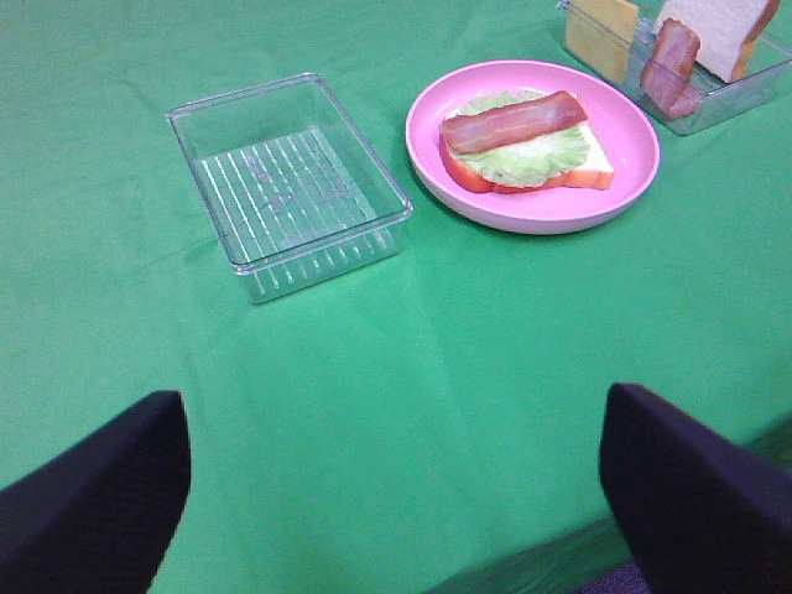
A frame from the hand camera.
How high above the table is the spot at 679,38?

approx. 8.3 cm

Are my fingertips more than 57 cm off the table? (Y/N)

N

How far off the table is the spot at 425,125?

approx. 1.6 cm

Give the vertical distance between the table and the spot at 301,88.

approx. 4.1 cm

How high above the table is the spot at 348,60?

approx. 0.0 cm

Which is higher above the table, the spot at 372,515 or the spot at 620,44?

the spot at 620,44

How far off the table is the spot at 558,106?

approx. 3.4 cm

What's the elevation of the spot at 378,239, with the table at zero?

approx. 2.7 cm

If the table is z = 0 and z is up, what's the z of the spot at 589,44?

approx. 2.3 cm

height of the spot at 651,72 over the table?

approx. 3.8 cm

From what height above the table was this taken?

approx. 35.8 cm

